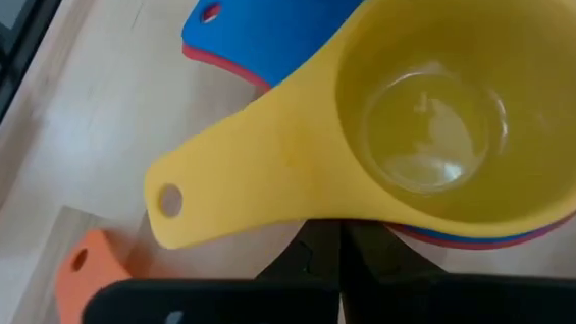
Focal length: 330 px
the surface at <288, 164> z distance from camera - 9.1 cm.
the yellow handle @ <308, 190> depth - 8.9 cm.
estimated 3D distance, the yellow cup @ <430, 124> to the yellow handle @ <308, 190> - 6.7 cm.
